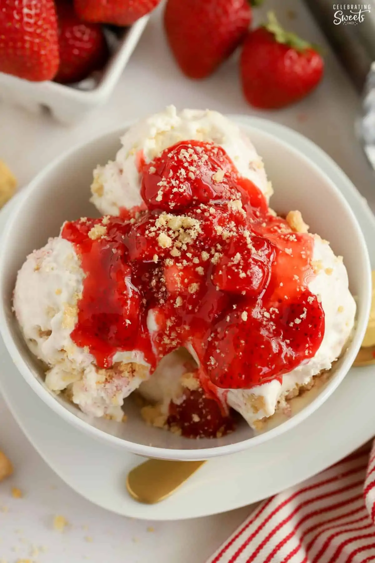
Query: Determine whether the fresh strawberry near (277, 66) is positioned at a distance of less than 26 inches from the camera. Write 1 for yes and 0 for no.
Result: 1
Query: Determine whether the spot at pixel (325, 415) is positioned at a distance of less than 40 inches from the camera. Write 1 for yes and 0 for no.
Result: 1
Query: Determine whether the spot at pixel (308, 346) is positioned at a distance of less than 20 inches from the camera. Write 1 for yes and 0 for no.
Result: 1
